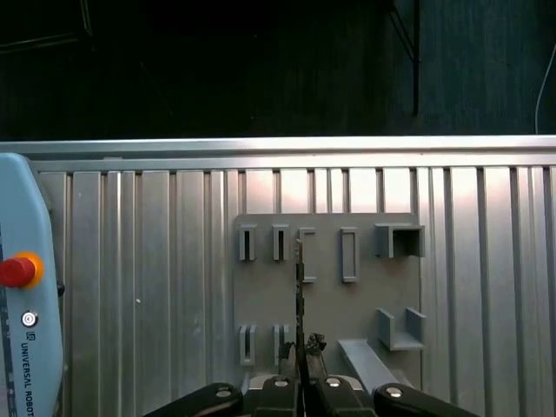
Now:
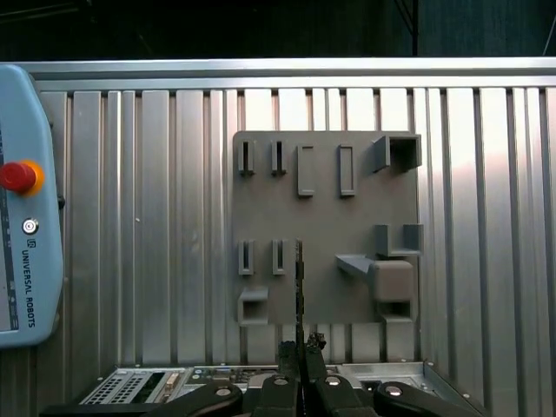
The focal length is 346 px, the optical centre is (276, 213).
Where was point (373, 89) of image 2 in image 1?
[376, 168]
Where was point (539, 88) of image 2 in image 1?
[543, 166]
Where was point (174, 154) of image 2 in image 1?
[174, 235]
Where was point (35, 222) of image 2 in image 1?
[34, 315]
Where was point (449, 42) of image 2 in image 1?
[450, 67]
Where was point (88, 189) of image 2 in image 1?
[88, 272]
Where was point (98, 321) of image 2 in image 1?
[98, 404]
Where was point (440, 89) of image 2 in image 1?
[444, 168]
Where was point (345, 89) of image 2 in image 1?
[347, 168]
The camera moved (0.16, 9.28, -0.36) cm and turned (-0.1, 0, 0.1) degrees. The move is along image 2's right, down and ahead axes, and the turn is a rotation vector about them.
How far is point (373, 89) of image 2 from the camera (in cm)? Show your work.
In image 1: (376, 168)
Lens distortion: small
Without the rotation = (376, 168) rotated by (0.1, 0, -0.1) degrees = (376, 167)
Disparity in y = 167 - 89 = 78 px
Pixels from centre = 167 - 213 = -46 px
Depth = (focal length · move down - pixels from centre · move ahead) / disparity = (346 · 9.28 - (-46) · (-0.36)) / 78 = (3210.88 - 16.56) / 78 = 3194.32 / 78 = 41.0 cm
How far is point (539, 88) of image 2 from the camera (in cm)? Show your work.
In image 1: (543, 166)
Lens distortion: small
Without the rotation = (543, 166) rotated by (0.1, 0, -0.1) degrees = (543, 165)
Disparity in y = 165 - 88 = 77 px
Pixels from centre = 165 - 213 = -48 px
Depth = (focal length · move down - pixels from centre · move ahead) / disparity = (346 · 9.28 - (-48) · (-0.36)) / 77 = (3210.88 - 17.28) / 77 = 3193.6 / 77 = 41.5 cm
